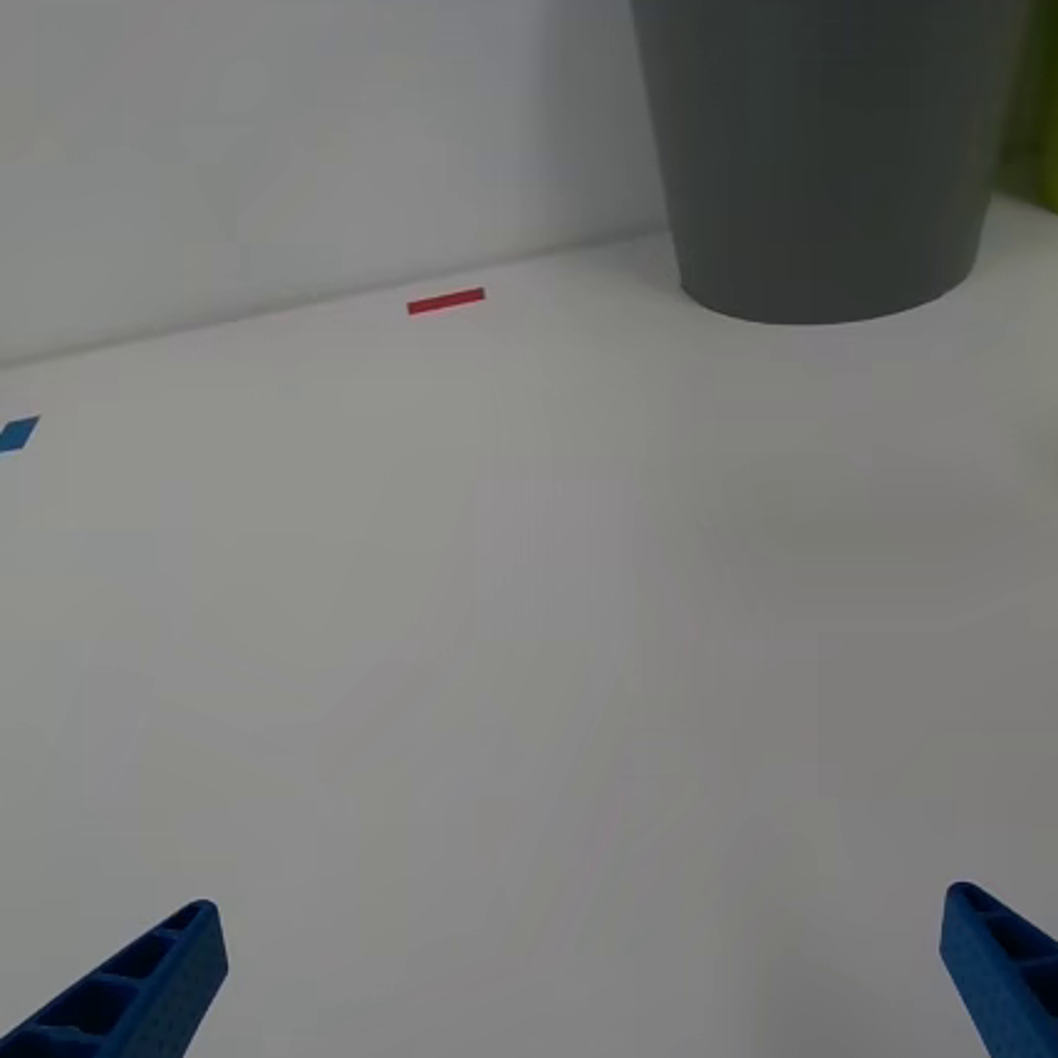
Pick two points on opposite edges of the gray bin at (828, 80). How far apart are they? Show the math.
Real span ~ 16.3 cm
Edges: (647, 84), (1012, 84)
Apparent span = 1012 - 647 = 365 px
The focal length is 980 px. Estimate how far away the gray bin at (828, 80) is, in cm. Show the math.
Distance from the camera = focal length * real span / apparent span = 980 * 16.3 / 365 = 43.8 cm
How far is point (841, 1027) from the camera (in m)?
0.207
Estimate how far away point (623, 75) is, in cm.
54.6
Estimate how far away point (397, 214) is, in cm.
57.6
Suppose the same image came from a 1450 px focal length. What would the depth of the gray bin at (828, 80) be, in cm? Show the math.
Distance from the camera = focal length * real span / apparent span = 1450 * 16.3 / 365 = 64.8 cm
